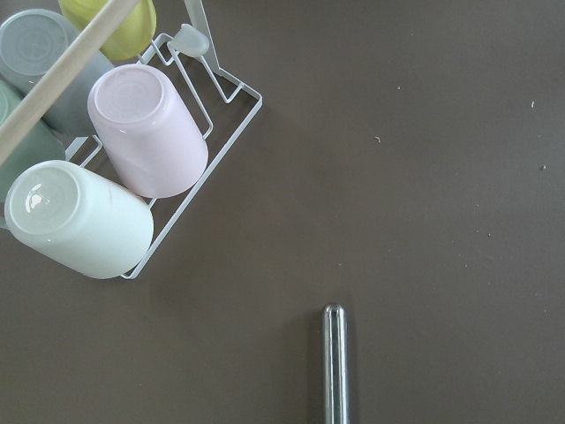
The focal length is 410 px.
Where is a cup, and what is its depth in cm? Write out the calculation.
Position in the image: (154, 143)
Edges: (113, 70), (181, 192)
Size in pixels = √((181 - 113)² + (192 - 70)²) = 140 px
Physical size ≈ 10.0 cm
Distance = focal length · physical size / size in pixels = 410 · 10.0 / 140 = 29.3 cm
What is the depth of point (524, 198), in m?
0.428
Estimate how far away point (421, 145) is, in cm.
43.7
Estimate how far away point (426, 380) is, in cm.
39.4
